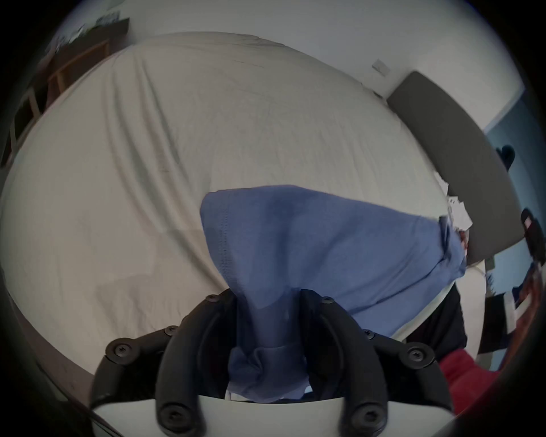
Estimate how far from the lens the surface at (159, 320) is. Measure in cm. Approximately 8.7 cm.
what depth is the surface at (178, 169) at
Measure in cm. Approximately 13.6 cm.
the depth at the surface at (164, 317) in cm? Approximately 9.0 cm.
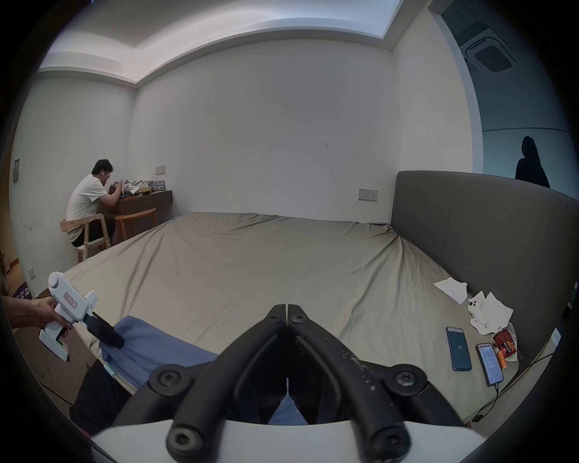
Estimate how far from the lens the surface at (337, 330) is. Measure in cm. Approximately 38.9 cm.
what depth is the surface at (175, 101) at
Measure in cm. Approximately 124.6 cm.
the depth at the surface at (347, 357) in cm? Approximately 5.4 cm.
